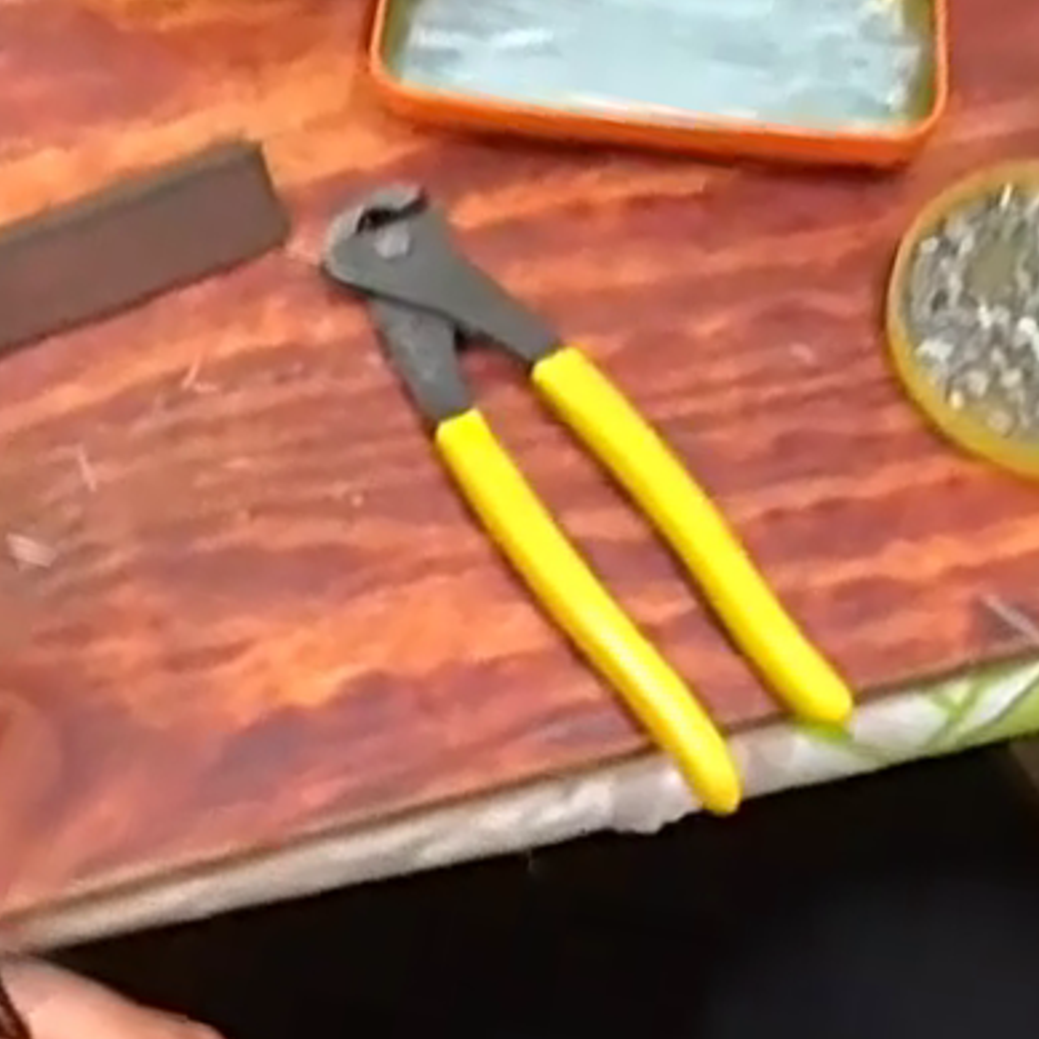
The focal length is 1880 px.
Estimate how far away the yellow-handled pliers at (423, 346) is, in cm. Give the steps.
Edges: (328, 236), (740, 785)
Physical size across the view ~ 15.6 cm
Apparent size = sqrt((740 - 328)**2 + (785 - 236)**2) = 686 px
Distance = focal length * physical size / apparent size = 1880 * 15.6 / 686 = 42.8 cm
